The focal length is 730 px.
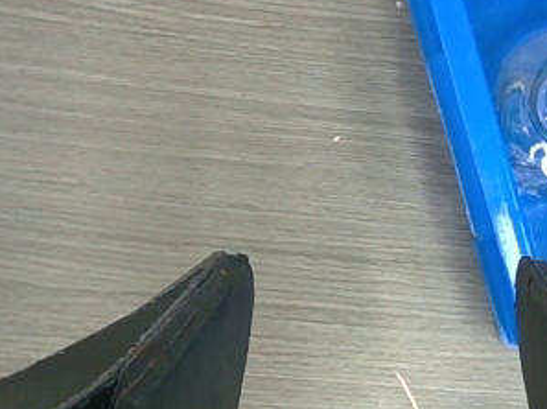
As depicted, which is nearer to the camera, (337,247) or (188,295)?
(188,295)

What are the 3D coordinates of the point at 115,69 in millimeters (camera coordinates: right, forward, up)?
(-73, 354, 64)

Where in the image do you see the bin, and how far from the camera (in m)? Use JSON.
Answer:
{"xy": [453, 69], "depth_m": 0.259}

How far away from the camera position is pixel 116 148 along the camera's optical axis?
0.352m

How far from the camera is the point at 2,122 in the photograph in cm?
35.7

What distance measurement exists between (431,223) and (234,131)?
10.3cm

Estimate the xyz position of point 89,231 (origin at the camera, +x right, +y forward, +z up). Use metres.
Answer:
(-0.083, 0.352, -0.012)

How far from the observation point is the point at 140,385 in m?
0.089

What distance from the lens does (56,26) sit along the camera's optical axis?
35.7 centimetres

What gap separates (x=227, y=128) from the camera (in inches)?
13.72

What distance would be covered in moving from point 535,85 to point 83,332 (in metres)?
0.228

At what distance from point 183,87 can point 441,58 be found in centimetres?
12.3

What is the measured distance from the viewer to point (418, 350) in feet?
1.104

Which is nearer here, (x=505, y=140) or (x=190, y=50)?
(x=505, y=140)

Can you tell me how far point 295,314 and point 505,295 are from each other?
0.334 ft

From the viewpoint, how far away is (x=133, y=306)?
348 mm

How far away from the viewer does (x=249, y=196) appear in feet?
1.136

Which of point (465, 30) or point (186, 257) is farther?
point (186, 257)
